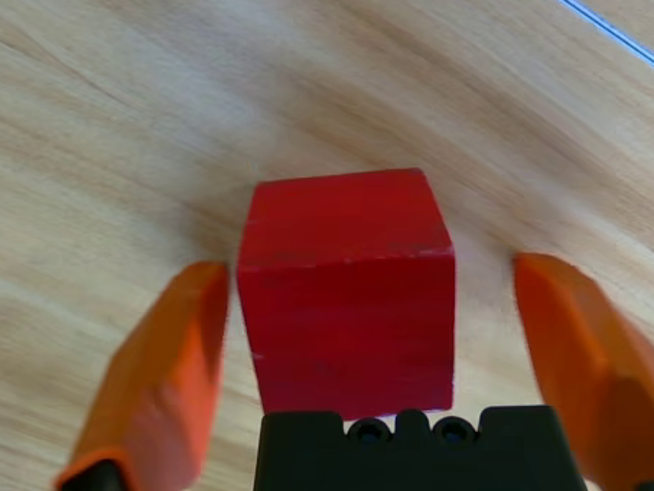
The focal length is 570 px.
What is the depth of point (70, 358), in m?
0.16
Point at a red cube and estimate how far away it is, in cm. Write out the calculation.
Position in the image: (347, 256)
Endpoints: (242, 306), (454, 286)
Apparent size = √((454 − 242)² + (306 − 286)²) = 213 px
True size ≈ 3.8 cm
Depth = focal length × true size / apparent size = 570 × 3.8 / 213 = 10.2 cm
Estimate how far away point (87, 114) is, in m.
0.13
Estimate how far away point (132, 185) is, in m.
0.14
